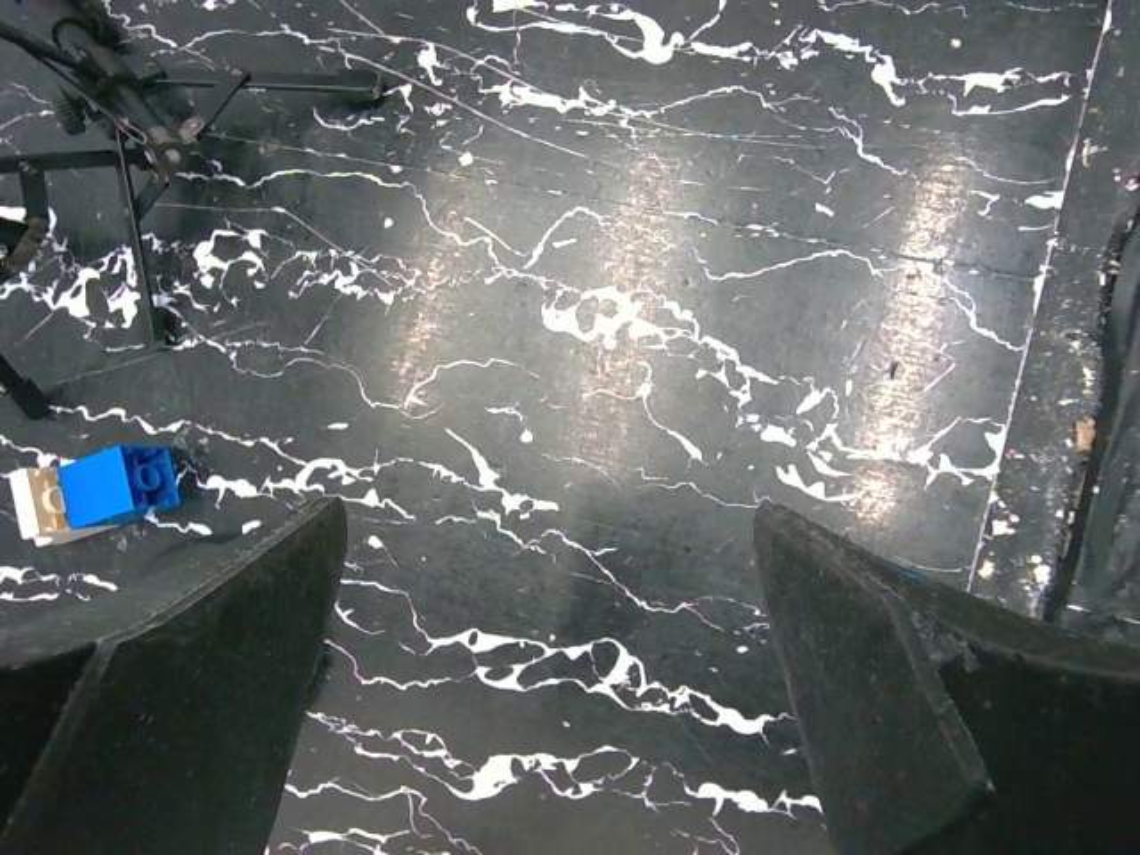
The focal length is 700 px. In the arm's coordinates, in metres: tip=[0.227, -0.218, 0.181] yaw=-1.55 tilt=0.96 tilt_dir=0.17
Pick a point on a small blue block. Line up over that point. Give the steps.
Small blue block: pixel (109, 488)
Going straight down, the gripper lands at: (627, 498)
Error right in the image ≈ -0.244 m
Error up in the image ≈ 0.001 m
Image right, in the arm's axes = (cos(yaw), sin(yaw)) = (cos(-1.55), sin(-1.55)) = (0.021, -1.000)
Image up, in the arm's axes = (-sin(yaw), cos(yaw)) = (1.000, 0.021)
Move = error right × image right + error up × image up = -0.244 × (0.021, -1.000) + 0.001 × (1.000, 0.021) = (-0.004, 0.244) m
Goal = tip + move = (0.227, -0.218) + (-0.004, 0.244) = (0.223, 0.026) m
Distance to move = √((-0.004)² + 0.244²) = 0.244 m
Lined up to begin with (within 0.02 m)? 0.244 ≥ 0.02, so no
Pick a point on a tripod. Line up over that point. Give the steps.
Tripod: pixel (104, 89)
Going straight down, the gripper lands at: (627, 498)
Error right in the image ≈ -0.256 m
Error up in the image ≈ 0.199 m
Image right, in the arm's axes = (cos(yaw), sin(yaw)) = (cos(-1.55), sin(-1.55)) = (0.021, -1.000)
Image up, in the arm's axes = (-sin(yaw), cos(yaw)) = (1.000, 0.021)
Move = error right × image right + error up × image up = -0.256 × (0.021, -1.000) + 0.199 × (1.000, 0.021) = (0.194, 0.260) m
Goal = tip + move = (0.227, -0.218) + (0.194, 0.260) = (0.421, 0.042) m
Distance to move = √(0.194² + 0.260²) = 0.324 m
Lined up to begin with (within 0.02 m)? 0.324 ≥ 0.02, so no
